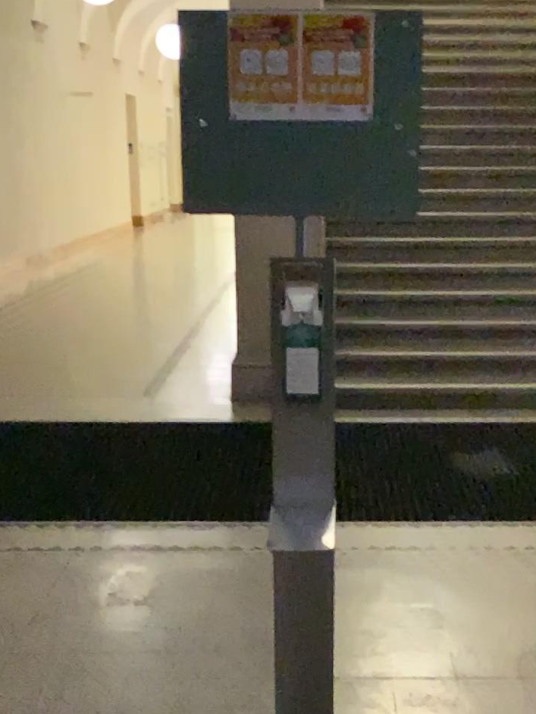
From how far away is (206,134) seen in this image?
8.52 feet

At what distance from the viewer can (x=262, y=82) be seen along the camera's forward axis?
2.56m

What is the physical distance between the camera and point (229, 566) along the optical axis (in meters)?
4.60

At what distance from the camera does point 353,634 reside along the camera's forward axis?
3.92 metres

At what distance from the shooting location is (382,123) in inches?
99.4

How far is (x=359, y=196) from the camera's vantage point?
2539 millimetres

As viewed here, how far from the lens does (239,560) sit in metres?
4.66

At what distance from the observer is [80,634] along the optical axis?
395 centimetres
